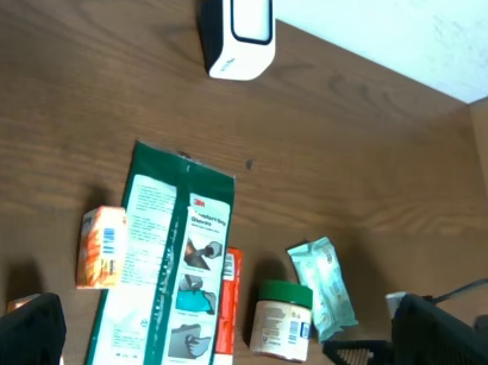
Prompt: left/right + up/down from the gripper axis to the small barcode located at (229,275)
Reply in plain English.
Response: To line the gripper up with the small barcode located at (229,275) in its own frame, it should move 5 millimeters right and 239 millimeters down.

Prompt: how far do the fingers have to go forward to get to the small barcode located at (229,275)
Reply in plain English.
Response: Along the tool axis, the small barcode located at (229,275) sits beyond the tool tip by 299 millimeters.

